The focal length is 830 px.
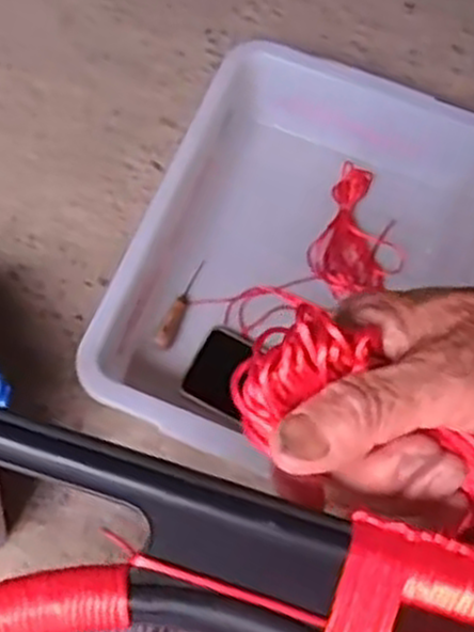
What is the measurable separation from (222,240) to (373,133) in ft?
0.646

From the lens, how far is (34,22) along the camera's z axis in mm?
986

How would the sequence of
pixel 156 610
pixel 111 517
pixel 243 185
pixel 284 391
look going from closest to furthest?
pixel 156 610, pixel 284 391, pixel 111 517, pixel 243 185

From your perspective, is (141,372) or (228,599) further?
(141,372)

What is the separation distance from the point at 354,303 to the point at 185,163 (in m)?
0.602

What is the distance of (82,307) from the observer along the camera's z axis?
827 mm

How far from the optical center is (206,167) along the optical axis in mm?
898

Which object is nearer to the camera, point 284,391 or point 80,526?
point 284,391

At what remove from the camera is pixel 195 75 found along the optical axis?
965 mm

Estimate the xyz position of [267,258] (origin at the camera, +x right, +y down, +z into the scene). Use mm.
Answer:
(33, -65, 936)

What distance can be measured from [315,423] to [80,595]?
8.8 cm

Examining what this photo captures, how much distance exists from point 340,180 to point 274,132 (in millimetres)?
88

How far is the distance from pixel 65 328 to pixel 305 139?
33.3cm

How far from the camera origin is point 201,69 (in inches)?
38.12

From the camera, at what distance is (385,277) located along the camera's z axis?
0.865 metres

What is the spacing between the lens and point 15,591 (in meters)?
0.239

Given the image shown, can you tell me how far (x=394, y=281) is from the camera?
86.9cm

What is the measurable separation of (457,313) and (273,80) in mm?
644

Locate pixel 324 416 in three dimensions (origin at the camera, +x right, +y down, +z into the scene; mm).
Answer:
(27, 31, 262)

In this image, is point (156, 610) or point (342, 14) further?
point (342, 14)

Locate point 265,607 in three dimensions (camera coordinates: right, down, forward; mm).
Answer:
(8, 87, 251)

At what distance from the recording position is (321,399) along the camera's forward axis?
0.876ft

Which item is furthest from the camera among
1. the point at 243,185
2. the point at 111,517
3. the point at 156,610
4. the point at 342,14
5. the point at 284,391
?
the point at 342,14
